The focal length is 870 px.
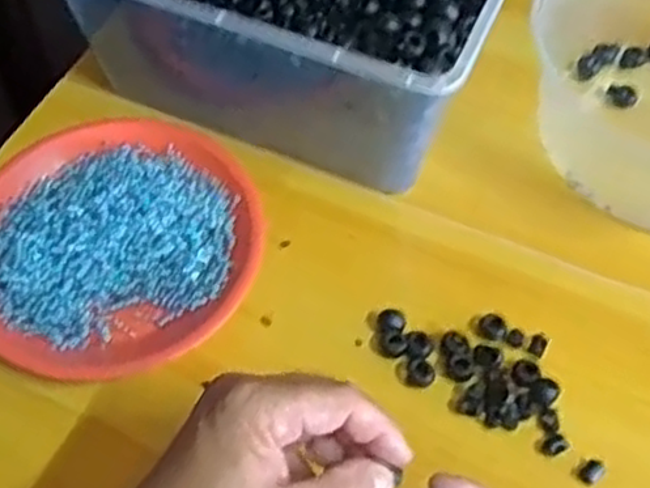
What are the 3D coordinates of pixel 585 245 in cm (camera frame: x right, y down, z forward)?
(17.8, -0.1, 60.5)

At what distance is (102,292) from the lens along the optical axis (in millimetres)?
550

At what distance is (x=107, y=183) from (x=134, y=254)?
0.053 metres

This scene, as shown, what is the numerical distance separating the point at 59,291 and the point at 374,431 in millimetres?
245

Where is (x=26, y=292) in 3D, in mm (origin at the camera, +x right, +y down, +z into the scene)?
(-187, 29, 541)

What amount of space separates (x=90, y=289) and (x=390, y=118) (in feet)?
0.712

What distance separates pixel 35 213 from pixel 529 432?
1.103 ft

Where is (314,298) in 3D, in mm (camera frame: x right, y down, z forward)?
(-8, 35, 574)

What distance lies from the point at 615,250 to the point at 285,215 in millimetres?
225

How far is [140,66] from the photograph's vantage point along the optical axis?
673 millimetres

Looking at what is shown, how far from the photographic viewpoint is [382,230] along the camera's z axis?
0.614 meters

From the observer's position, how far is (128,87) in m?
0.676

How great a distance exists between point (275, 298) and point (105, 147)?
16.7 centimetres

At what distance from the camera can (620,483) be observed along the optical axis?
0.510 meters

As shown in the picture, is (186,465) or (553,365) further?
(553,365)

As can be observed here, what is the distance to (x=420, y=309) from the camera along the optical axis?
576 mm

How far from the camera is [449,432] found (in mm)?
528

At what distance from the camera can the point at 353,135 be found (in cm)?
55.8

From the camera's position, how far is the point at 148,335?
0.547m
